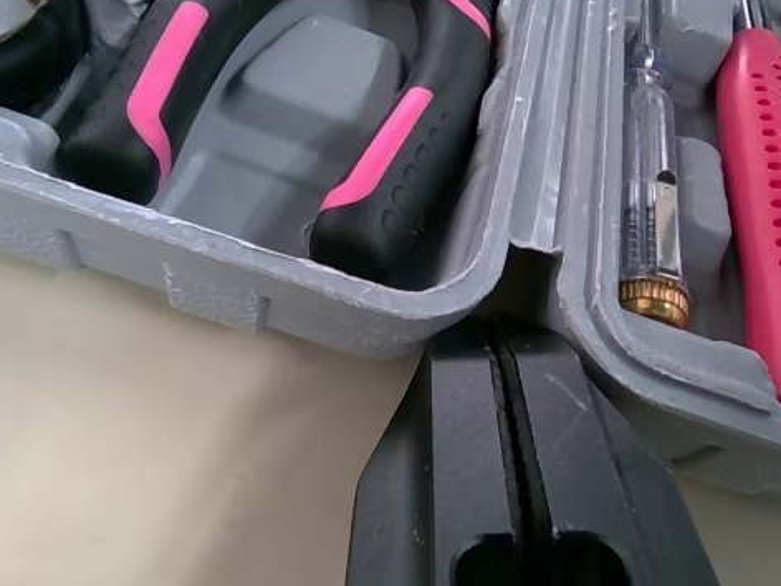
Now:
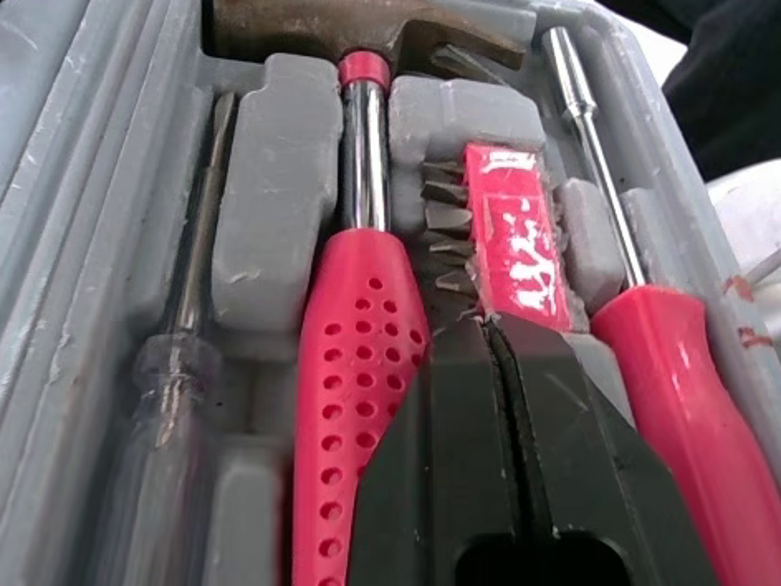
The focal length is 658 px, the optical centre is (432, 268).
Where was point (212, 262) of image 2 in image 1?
[671, 14]
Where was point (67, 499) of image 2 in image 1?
[621, 98]
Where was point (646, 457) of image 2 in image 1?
on the gripper
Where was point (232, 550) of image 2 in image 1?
[701, 175]
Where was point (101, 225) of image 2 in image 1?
out of view
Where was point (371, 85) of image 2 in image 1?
out of view
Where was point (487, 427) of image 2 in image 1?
on the gripper
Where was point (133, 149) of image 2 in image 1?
out of view
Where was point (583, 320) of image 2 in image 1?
out of view
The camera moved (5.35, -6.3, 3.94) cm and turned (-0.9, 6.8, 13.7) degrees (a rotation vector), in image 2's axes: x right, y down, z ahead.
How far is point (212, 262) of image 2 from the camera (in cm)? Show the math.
In image 1: (671, 14)
Lens distortion: small
Corrected for the turn = (671, 14) rotated by (0.9, -6.8, -13.7) degrees = (522, -29)
Shift in x = 522 - 212 = 310 px
Pixels from centre = 522 - 432 = 90 px
Depth = (focal length * move right - pixels from centre * move ahead) / shift = (658 * 5.35 - 90 * 3.94) / 310 = (3520.3 - 354.6) / 310 = 3165.7 / 310 = 10.2 cm
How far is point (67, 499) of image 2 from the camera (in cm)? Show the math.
In image 1: (621, 98)
Lens distortion: small
Corrected for the turn = (621, 98) rotated by (0.9, -6.8, -13.7) degrees = (495, 61)
Shift in y = 61 - 499 = -438 px
Pixels from centre = 61 - 268 = -207 px
Depth = (focal length * move down - pixels from centre * move ahead) / shift = (658 * (-6.3) - (-207) * 3.94) / (-438) = (-4145.4 - (-815.58)) / (-438) = -3329.82 / (-438) = 7.6 cm
